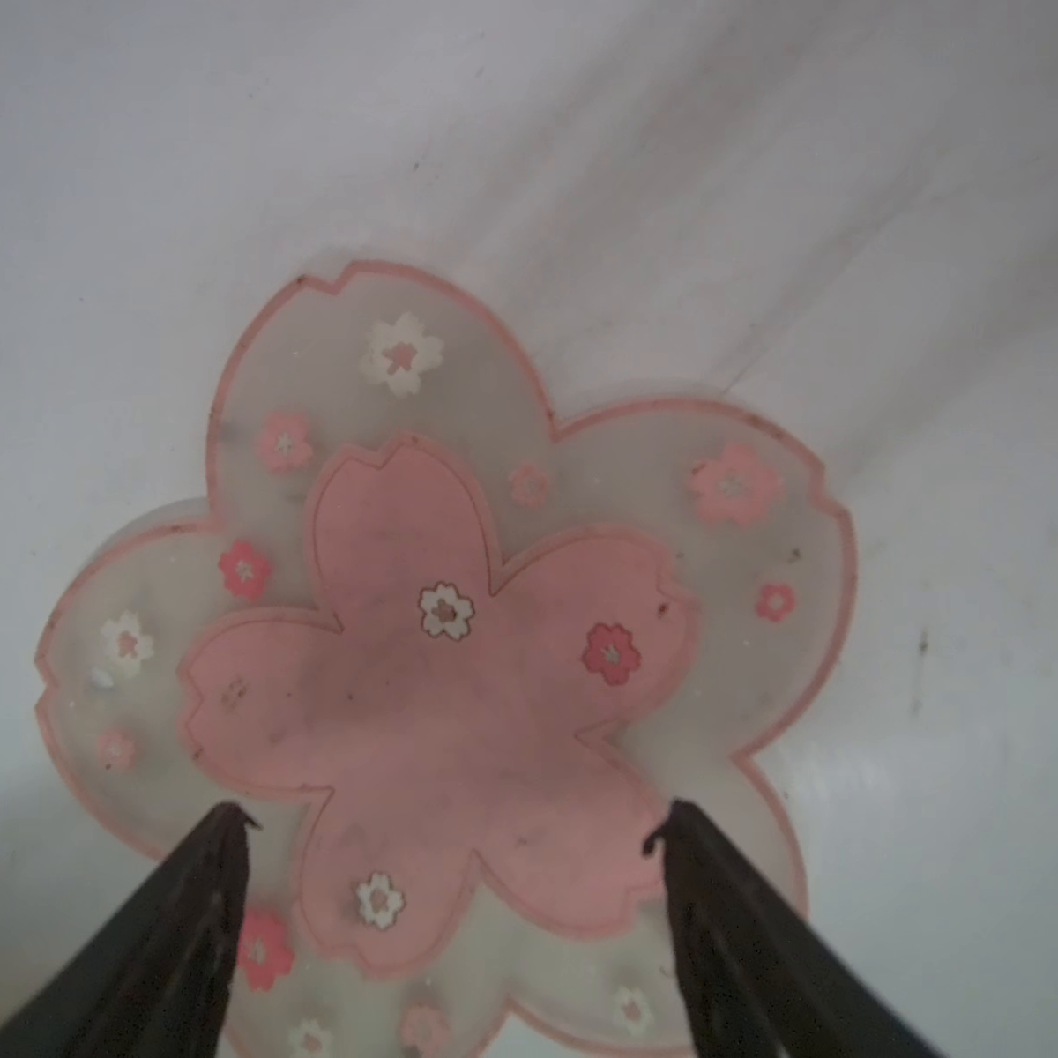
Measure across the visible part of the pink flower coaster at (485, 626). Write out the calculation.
Actual span ≈ 14.8 cm
Edges: (94, 560), (802, 866)
Span in pixels = √((802 - 94)² + (866 - 560)²) = 771 px
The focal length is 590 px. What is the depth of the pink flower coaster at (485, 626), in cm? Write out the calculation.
Depth = focal length × actual span / span in pixels = 590 × 14.8 / 771 = 11.3 cm
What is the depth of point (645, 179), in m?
0.104
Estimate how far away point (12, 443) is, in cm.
11.6
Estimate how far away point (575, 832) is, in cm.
11.5
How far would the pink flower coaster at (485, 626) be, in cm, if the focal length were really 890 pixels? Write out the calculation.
Depth = focal length × actual span / span in pixels = 890 × 14.8 / 771 = 17.1 cm
